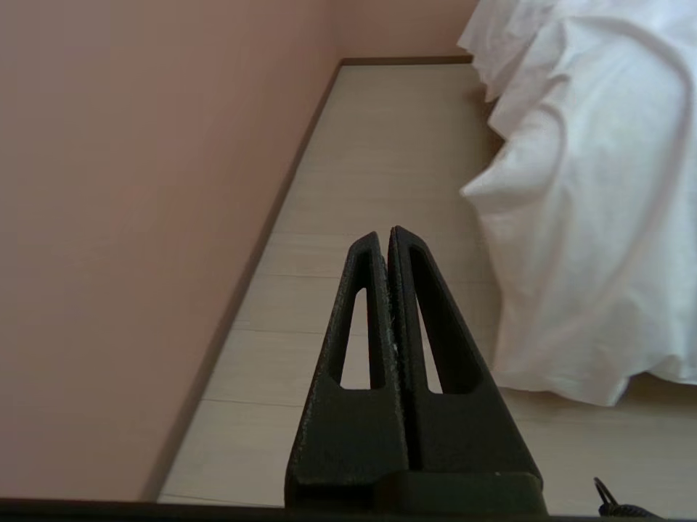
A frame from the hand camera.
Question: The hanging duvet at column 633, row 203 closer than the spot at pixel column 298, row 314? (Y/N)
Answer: Y

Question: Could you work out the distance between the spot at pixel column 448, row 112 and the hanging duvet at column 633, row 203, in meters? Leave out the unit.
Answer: 1.583

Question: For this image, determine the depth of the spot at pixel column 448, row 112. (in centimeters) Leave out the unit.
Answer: 210.7

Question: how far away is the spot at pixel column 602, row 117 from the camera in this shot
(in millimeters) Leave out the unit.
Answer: 650

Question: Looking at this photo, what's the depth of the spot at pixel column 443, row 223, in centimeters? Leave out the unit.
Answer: 140.0

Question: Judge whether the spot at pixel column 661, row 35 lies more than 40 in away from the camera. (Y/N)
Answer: N

